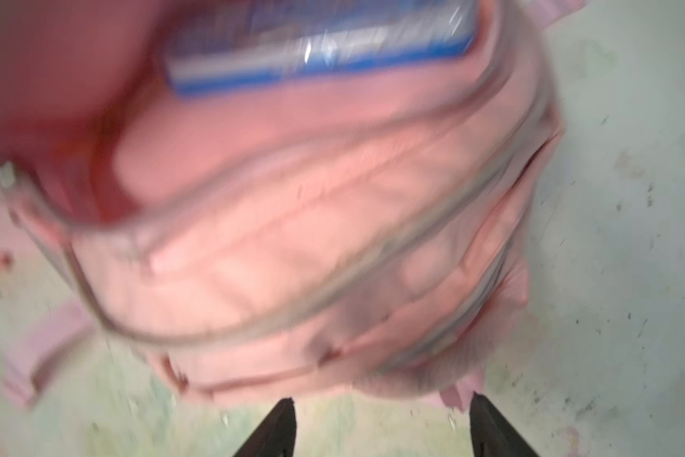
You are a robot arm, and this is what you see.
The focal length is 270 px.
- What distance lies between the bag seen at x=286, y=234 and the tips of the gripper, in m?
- 0.074 meters
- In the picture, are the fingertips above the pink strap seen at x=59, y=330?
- no
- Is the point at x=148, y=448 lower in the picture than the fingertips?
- yes
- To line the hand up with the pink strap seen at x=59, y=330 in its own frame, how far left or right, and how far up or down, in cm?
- 23.6 centimeters left / 5.1 centimeters down
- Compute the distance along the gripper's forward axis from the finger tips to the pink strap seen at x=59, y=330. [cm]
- 9.9 centimeters
